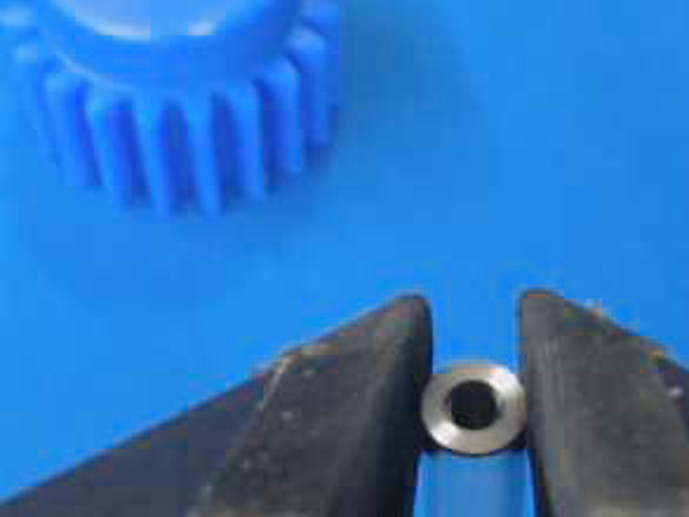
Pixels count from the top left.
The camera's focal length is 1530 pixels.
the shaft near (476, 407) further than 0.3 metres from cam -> nope
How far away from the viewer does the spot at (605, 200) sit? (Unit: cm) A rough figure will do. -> The distance between the lens and the spot at (605, 200) is 31 centimetres.
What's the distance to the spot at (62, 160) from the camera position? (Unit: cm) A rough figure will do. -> Relative to the camera, the spot at (62, 160) sits at a depth of 31 centimetres.
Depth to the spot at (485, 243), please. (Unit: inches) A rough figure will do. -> From the viewpoint of this photo, the spot at (485, 243) is 12 inches away.
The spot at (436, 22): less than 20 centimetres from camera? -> nope
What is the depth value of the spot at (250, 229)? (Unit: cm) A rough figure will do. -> The distance from the camera to the spot at (250, 229) is 30 centimetres.
